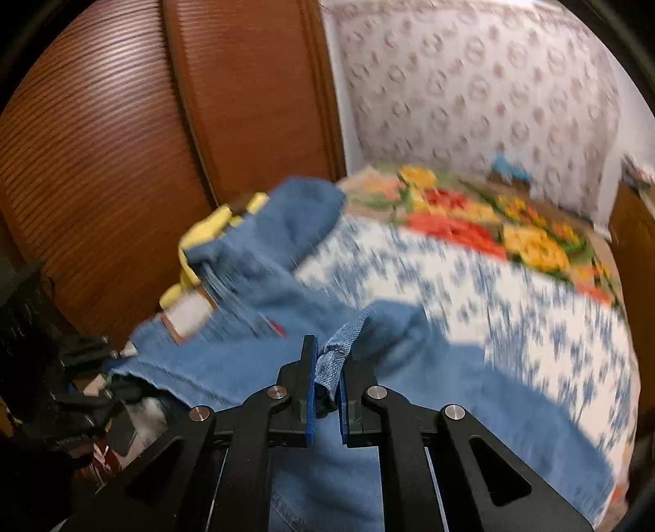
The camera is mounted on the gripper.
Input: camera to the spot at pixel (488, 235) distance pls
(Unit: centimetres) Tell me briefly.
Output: 78.7 cm from the camera.
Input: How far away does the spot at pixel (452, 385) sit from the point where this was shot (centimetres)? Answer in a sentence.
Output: It's about 21.7 cm away.
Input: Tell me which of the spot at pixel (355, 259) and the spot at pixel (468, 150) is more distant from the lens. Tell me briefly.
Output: The spot at pixel (468, 150), by depth.
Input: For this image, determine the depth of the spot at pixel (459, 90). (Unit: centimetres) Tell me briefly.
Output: 124.0 cm or so.
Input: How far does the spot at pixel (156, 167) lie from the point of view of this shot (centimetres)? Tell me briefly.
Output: 59.8 cm from the camera.
